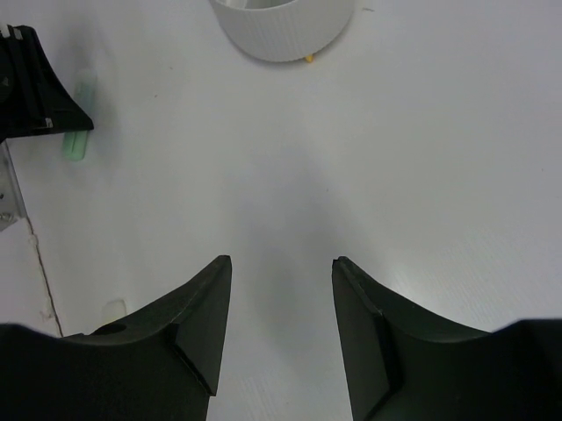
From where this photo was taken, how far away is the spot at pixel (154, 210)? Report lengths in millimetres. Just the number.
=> 377
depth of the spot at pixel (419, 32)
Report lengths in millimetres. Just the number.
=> 356
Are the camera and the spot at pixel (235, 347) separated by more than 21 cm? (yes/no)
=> yes
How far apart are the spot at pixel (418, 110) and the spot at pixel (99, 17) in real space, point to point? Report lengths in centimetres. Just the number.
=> 42.8
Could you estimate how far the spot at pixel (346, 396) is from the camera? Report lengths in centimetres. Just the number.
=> 30.0
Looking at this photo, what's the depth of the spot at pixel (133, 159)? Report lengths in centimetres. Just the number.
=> 39.7
